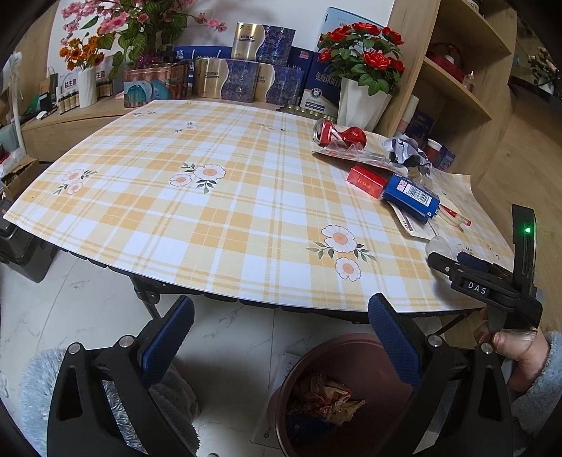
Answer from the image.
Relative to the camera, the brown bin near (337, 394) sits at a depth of 36 cm.
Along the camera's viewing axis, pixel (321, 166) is 33 cm out.
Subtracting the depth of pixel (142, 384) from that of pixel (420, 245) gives 21 cm.
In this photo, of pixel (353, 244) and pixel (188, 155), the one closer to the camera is pixel (353, 244).
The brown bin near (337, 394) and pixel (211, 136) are 56 cm apart.
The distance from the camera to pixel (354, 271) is 19 cm.
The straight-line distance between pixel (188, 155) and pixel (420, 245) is 35 cm.
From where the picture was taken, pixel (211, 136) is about 33 cm away.
